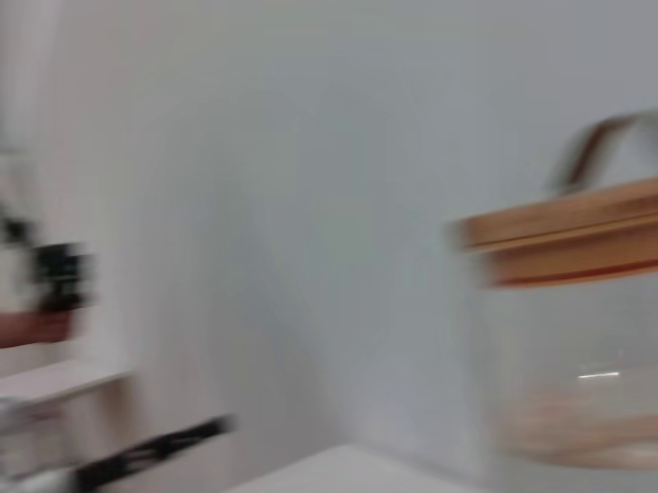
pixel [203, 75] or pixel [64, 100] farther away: pixel [64, 100]
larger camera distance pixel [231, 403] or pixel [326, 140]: pixel [231, 403]
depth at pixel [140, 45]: 1.39 m
